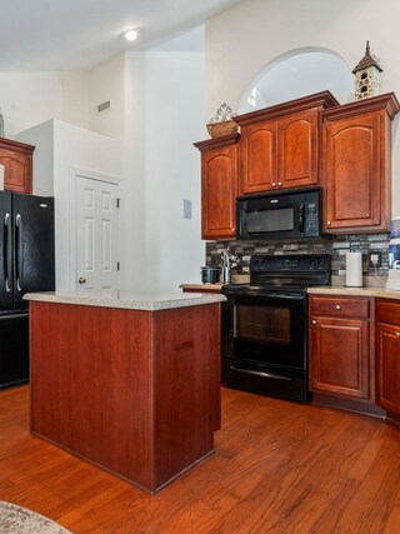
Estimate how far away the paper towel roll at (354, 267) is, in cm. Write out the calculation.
Edge pixels: (354, 251), (354, 287)
Actual size ≈ 28.9 cm
Apparent size = 287 − 251 = 36 px
Focal length ≈ 400 px
Distance = focal length × actual size / apparent size = 400 × 28.9 / 36 = 321.1 cm
